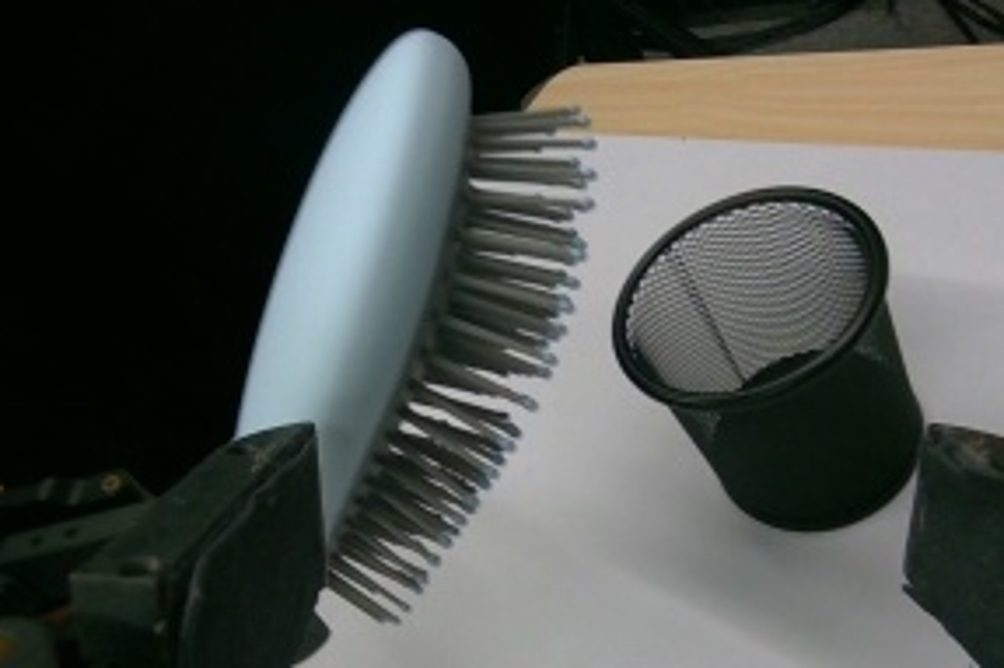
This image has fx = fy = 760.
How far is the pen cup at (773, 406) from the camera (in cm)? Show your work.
Actual span: about 12.6 cm
Opposite edges: (729, 200), (800, 528)
Span in the image = sqrt((800 - 729)^2 + (528 - 200)^2) = 336 px
Depth = focal length * actual span / span in the image = 760 * 12.6 / 336 = 28.5 cm
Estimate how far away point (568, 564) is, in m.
0.340
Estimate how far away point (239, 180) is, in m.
1.097
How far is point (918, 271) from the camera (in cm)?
33.1
